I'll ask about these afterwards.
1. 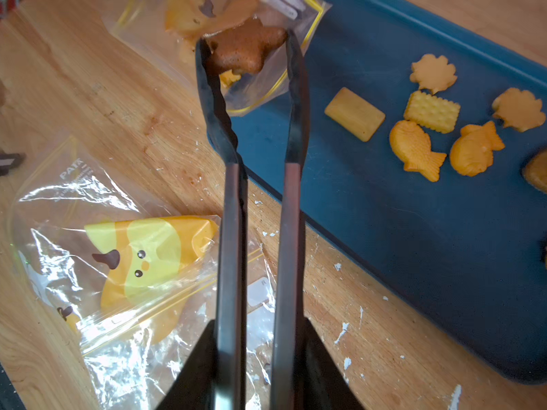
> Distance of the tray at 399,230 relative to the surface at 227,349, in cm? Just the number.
21.6
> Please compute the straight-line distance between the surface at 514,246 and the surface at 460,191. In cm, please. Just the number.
6.3
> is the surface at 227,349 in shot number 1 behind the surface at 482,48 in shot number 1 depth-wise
No
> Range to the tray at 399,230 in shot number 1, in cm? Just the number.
23.7
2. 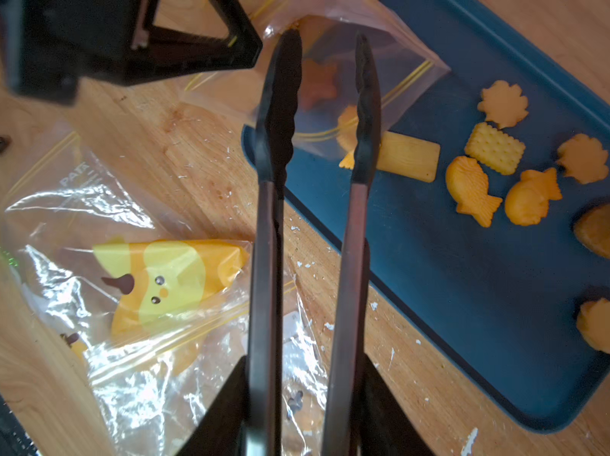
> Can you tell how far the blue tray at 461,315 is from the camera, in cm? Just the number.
23.9
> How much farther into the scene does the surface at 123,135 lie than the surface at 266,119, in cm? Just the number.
17.0
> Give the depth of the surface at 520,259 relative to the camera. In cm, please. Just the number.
24.1
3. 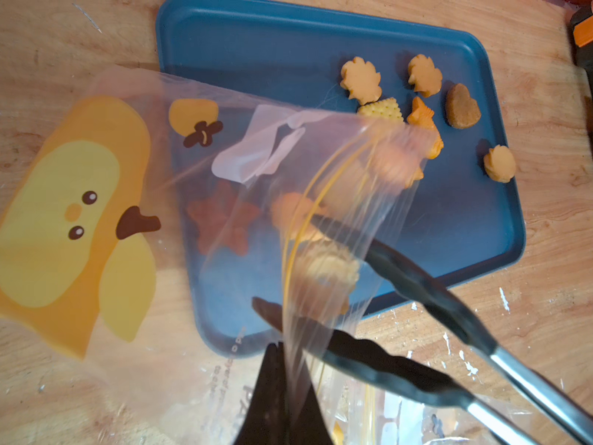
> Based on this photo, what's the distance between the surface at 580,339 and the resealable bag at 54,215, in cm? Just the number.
59.9
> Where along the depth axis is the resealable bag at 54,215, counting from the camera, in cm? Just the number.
15.7
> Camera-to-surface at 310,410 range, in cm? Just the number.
6.7
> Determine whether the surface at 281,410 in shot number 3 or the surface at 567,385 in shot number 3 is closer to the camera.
surface at 281,410 in shot number 3
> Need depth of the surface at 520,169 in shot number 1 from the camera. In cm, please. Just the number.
24.3
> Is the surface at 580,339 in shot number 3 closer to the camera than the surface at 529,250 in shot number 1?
No
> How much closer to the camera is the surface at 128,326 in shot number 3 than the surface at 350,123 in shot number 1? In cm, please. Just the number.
8.0
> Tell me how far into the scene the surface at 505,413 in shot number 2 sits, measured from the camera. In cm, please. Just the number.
22.5
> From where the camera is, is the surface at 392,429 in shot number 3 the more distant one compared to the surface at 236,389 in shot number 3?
Yes
